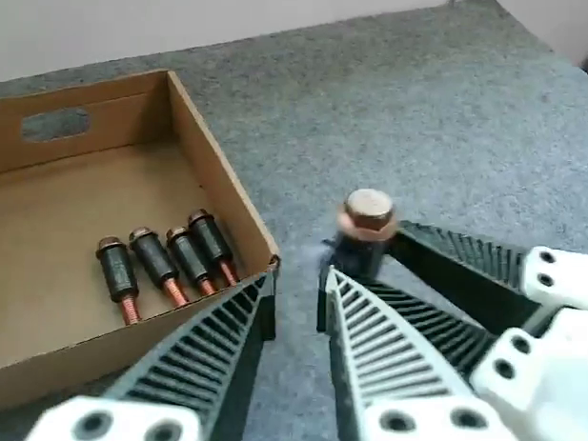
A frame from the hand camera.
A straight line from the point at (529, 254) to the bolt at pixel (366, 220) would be 6 cm long.
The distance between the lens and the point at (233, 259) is 29 cm.
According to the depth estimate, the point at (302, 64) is 46 cm from the camera.
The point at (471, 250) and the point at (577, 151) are 41 cm apart.
